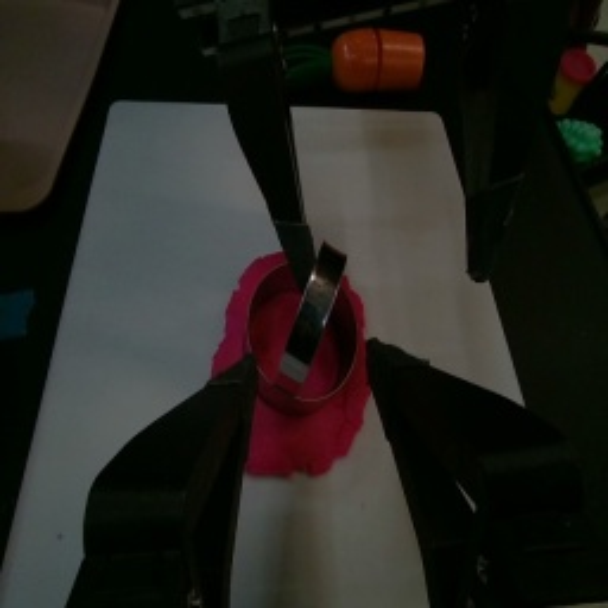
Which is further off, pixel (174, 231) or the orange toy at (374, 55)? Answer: The orange toy at (374, 55) sits farther back.
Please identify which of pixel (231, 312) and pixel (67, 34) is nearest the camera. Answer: Going with pixel (231, 312).
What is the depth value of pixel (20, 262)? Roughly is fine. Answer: Roughly 23 cm from the viewpoint.
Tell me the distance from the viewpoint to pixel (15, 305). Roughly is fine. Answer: Close to 21 cm.
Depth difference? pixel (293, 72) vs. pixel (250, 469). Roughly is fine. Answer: 11 cm.
